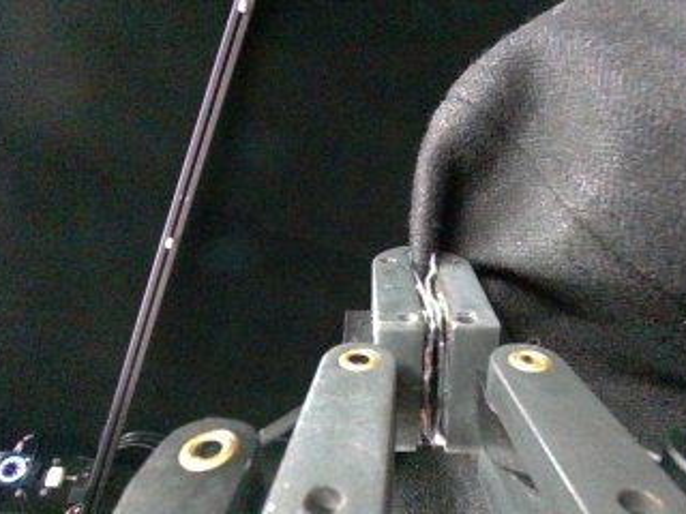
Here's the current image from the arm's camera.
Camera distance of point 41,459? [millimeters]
1144 millimetres
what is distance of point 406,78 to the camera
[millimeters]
1039 millimetres
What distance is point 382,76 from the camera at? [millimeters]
1027 millimetres
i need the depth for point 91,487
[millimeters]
1140 millimetres
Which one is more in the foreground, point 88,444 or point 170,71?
point 170,71
